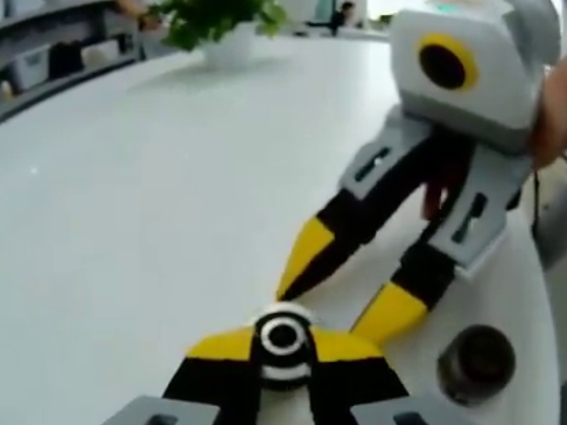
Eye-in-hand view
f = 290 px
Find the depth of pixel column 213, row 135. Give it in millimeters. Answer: 342 millimeters.
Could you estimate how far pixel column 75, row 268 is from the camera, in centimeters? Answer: 17.3 centimeters.
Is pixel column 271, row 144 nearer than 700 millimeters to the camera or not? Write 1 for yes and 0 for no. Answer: 1
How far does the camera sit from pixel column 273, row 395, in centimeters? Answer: 11.8 centimeters.
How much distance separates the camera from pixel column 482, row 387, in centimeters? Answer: 9.4 centimeters.
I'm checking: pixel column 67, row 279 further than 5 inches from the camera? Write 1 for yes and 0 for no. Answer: 1
